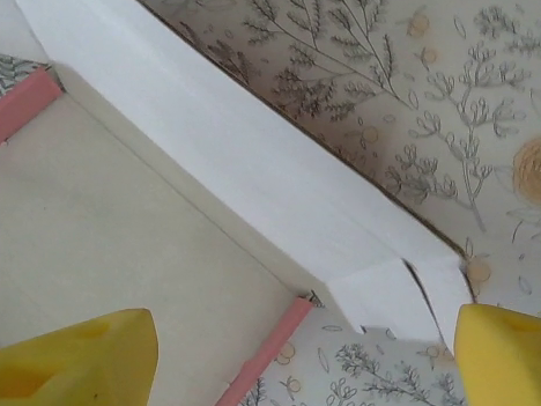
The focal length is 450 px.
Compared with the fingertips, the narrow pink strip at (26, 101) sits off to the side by 155 mm left.
